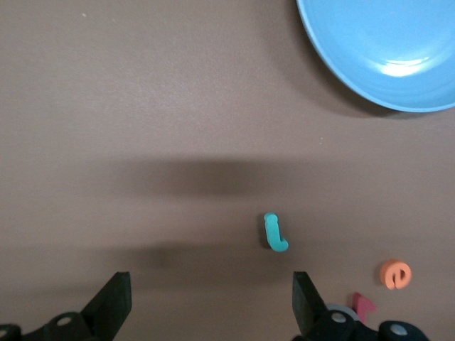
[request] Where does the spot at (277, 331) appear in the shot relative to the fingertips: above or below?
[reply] Below.
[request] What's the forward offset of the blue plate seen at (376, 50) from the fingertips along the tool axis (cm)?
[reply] 6.5 centimeters.
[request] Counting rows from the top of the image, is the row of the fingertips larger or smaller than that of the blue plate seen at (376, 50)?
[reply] Larger.
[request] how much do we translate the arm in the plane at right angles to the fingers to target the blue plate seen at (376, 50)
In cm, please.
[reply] 12.6 centimeters right / 15.5 centimeters up.
